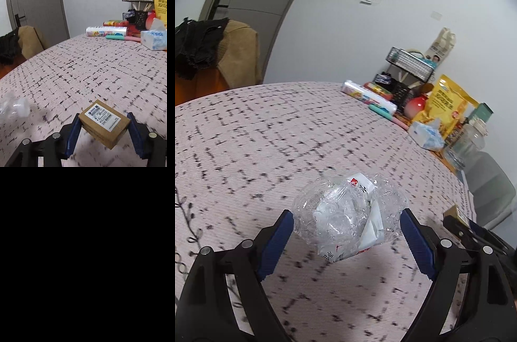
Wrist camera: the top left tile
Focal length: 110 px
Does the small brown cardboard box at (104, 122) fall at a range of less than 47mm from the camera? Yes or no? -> no
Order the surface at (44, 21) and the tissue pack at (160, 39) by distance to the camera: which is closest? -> tissue pack at (160, 39)
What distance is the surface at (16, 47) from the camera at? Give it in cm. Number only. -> 61.8
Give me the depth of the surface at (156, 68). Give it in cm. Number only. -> 23.2
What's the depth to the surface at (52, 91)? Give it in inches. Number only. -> 9.6
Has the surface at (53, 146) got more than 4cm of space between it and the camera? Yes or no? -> yes
